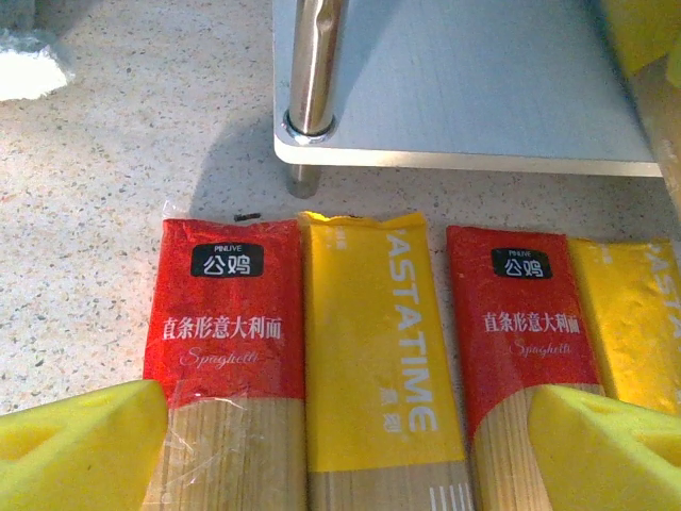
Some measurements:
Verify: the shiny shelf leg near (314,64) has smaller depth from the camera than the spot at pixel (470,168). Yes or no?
Yes.
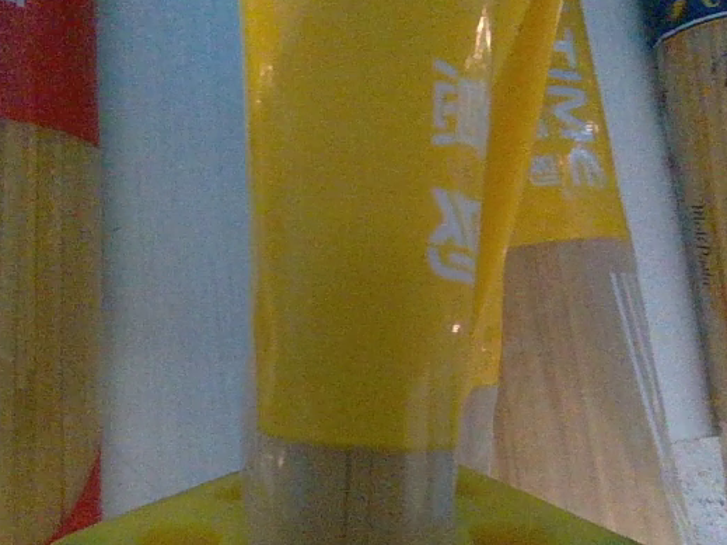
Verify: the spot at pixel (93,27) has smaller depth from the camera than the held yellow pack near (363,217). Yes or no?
No.
